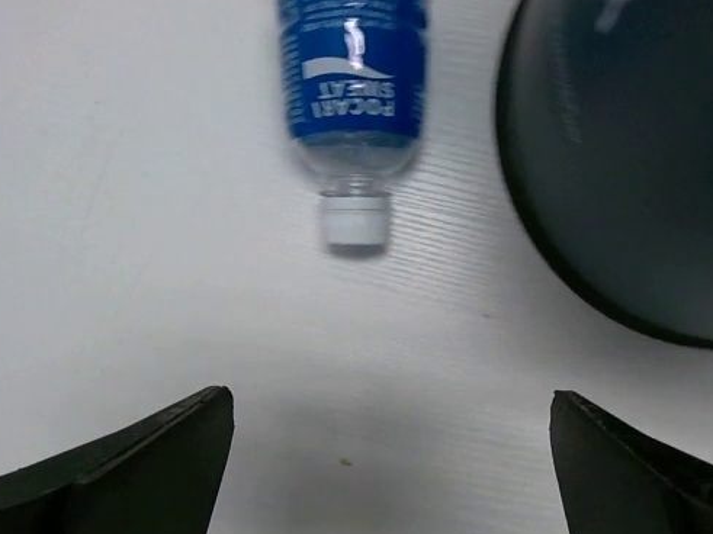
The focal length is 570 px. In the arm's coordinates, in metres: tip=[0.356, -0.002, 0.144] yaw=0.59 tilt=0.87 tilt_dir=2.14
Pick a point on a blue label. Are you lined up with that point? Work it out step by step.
Blue label: at (353, 39)
Where the gripper would land if lowered vertically: (393, 367)
Gap right in the picture ≈ -0.016 m
Gap up in the picture ≈ 0.130 m
Picture right, in the arm's axes = (cos(yaw), sin(yaw)) = (cos(0.59), sin(0.59)) = (0.831, 0.556)
Picture up, in the arm's axes = (-sin(yaw), cos(yaw)) = (-0.556, 0.831)
Move = gap right · picture right + gap up · picture up = -0.016 · (0.831, 0.556) + 0.130 · (-0.556, 0.831) = (-0.086, 0.099) m
New position = tip + move = (0.356, -0.002) + (-0.086, 0.099) = (0.270, 0.097) m
Length of the move = √((-0.086)² + 0.099²) = 0.131 m
Lined up (within 0.02 m)? 0.131 ≥ 0.02, so no
